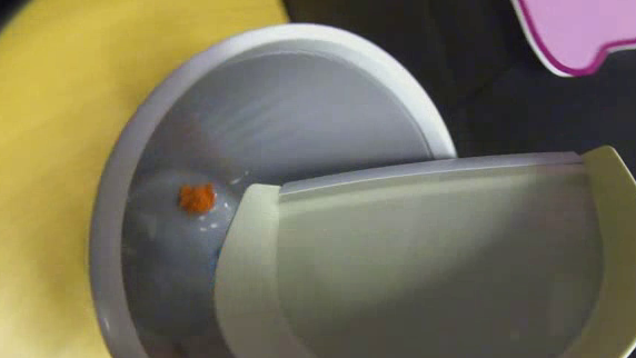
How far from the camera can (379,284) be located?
167 millimetres

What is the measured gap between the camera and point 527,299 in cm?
13.2

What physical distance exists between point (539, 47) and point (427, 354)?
0.974ft

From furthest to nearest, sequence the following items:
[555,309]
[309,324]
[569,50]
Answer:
[569,50], [309,324], [555,309]

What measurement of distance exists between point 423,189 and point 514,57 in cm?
20.9

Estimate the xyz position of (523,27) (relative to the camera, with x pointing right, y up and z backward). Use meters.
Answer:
(0.162, 0.170, -0.259)

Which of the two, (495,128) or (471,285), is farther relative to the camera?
(495,128)

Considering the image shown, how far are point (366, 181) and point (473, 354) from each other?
4.56 inches

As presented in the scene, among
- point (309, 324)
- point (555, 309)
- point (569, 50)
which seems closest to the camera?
point (555, 309)

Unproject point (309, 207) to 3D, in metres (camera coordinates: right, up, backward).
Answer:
(-0.005, -0.018, -0.206)

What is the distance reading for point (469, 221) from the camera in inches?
6.49

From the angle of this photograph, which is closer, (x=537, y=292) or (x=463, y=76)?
(x=537, y=292)

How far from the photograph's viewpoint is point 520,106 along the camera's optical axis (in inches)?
11.70

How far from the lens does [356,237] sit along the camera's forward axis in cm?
18.6

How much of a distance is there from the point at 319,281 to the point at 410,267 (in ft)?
0.162

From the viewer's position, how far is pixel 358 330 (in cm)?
15.7

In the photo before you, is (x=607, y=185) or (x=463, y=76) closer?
(x=607, y=185)

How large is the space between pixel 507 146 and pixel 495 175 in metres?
0.185

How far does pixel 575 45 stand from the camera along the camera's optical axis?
24.0 centimetres

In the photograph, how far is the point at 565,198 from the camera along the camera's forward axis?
150mm

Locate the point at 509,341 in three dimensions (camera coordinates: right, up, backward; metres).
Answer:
(0.082, -0.080, -0.124)

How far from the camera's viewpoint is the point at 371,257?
0.177 metres

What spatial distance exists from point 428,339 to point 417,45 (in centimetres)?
33.1
